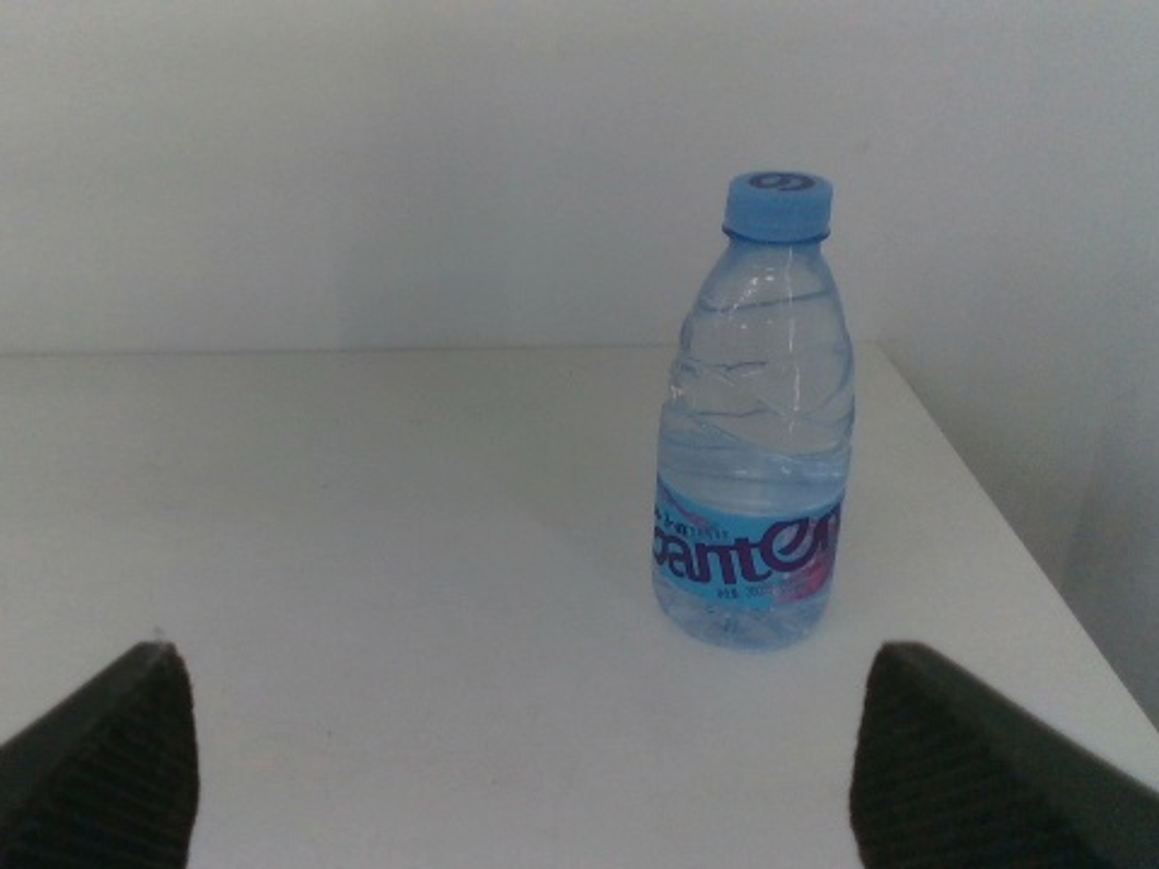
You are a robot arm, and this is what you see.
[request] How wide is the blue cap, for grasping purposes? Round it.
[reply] 0.03 m
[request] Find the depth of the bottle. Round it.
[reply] 0.36 m
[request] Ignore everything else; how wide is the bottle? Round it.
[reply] 0.06 m
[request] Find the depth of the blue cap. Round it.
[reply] 0.34 m
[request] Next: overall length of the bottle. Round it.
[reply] 0.17 m
